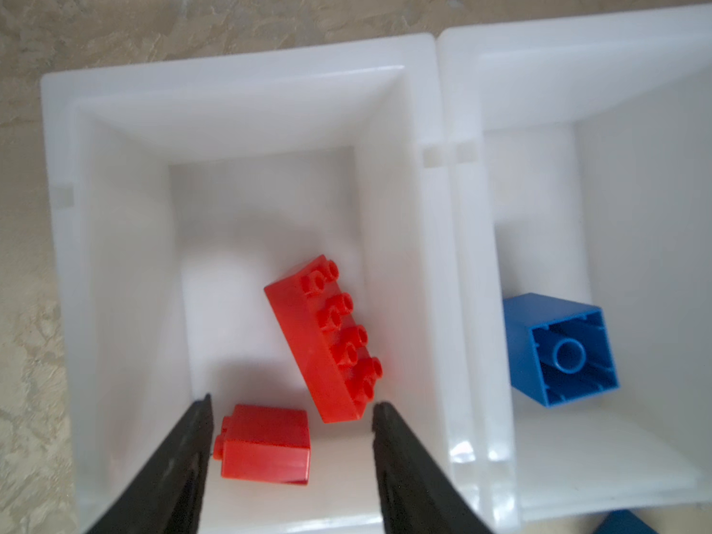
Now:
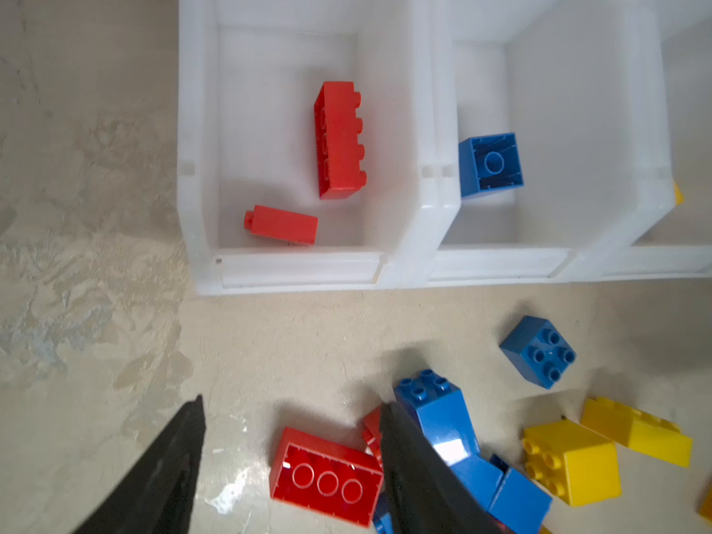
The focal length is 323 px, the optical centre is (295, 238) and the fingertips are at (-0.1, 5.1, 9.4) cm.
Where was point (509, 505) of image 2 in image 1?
out of view
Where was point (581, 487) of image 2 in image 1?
out of view
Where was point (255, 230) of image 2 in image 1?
[226, 474]
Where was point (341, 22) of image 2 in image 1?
[331, 137]
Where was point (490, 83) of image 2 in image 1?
[553, 181]
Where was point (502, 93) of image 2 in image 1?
[571, 194]
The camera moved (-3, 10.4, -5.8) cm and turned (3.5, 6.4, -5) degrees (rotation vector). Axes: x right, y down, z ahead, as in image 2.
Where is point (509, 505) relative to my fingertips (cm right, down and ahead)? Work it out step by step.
Same point in image 1: out of view, so can't triangulate
Depth by eye ~ 21.3 cm
Right of the camera ~ 14.2 cm
Down from the camera ~ 16.5 cm
Offset = (right, down, depth) - fingertips = (14.2, 16.5, 21.3) - (-0.1, 5.1, 9.4) = (14.3, 11.4, 11.9) cm
Between the fingers? no
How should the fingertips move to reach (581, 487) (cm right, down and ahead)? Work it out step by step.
Same point in image 1: out of view, so can't triangulate
Depth by eye ~ 20.3 cm
Right of the camera ~ 18.0 cm
Down from the camera ~ 14.7 cm
Offset = (right, down, depth) - fingertips = (18.0, 14.7, 20.3) - (-0.1, 5.1, 9.4) = (18.1, 9.6, 10.9) cm
Between the fingers? no
